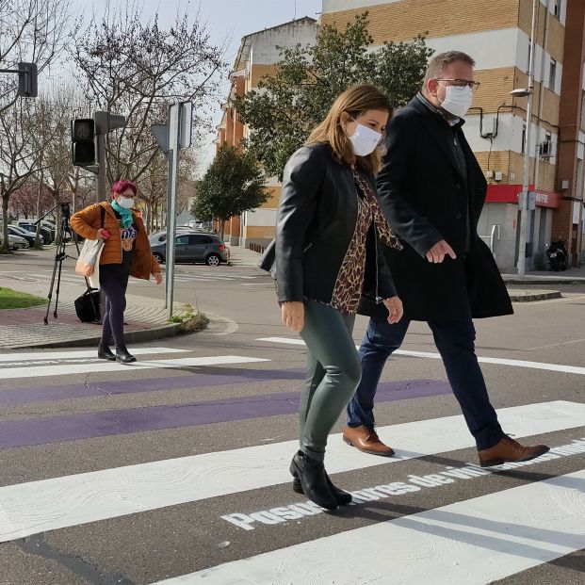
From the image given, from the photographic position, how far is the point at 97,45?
29125 mm

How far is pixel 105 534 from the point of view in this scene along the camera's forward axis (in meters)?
3.15

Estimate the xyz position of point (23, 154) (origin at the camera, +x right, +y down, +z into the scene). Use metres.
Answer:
(-15.04, -7.68, 42.78)

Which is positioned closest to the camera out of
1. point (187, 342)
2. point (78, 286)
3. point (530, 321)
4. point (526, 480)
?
point (526, 480)

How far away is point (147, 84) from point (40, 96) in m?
12.1

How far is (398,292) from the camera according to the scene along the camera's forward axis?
4.29 metres

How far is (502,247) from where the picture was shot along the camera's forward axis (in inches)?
1206

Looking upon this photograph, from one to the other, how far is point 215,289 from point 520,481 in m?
16.5

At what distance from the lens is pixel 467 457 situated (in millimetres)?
4480

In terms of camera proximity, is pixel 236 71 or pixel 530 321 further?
pixel 236 71

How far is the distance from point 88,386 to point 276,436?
215 cm

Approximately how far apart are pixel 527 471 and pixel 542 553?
3.73 ft

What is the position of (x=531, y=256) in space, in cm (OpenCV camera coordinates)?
(1027, -154, 3291)

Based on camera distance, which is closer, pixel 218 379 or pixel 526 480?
pixel 526 480

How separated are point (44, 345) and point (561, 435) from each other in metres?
5.86

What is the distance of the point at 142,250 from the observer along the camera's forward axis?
7.89m

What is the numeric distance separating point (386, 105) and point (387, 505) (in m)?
1.92

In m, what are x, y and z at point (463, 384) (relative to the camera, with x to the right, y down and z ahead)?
(0.94, 0.51, 4.21)

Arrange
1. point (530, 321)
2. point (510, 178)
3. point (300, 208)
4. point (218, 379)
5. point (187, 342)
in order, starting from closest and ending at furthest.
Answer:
point (300, 208)
point (218, 379)
point (187, 342)
point (530, 321)
point (510, 178)

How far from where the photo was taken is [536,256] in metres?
33.8

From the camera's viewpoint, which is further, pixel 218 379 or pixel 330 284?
pixel 218 379

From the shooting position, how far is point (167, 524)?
3291 mm

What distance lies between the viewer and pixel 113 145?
35906mm
